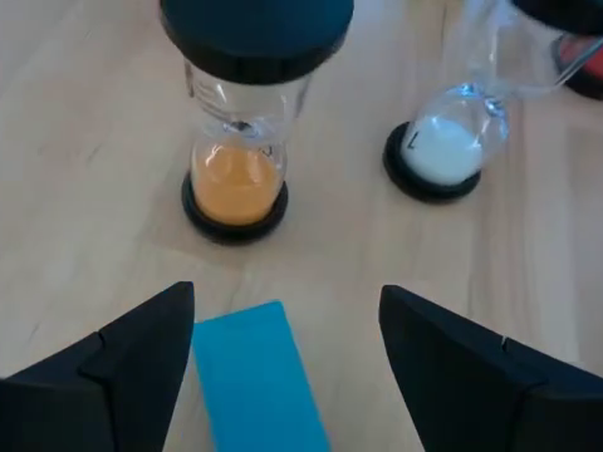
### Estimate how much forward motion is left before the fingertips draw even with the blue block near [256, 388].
1.2 centimeters

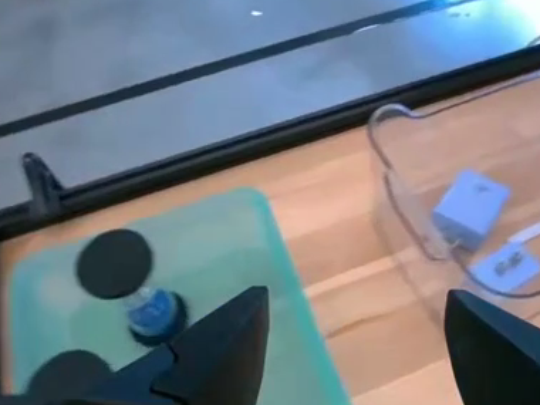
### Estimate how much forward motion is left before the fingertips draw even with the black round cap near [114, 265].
15.6 centimeters

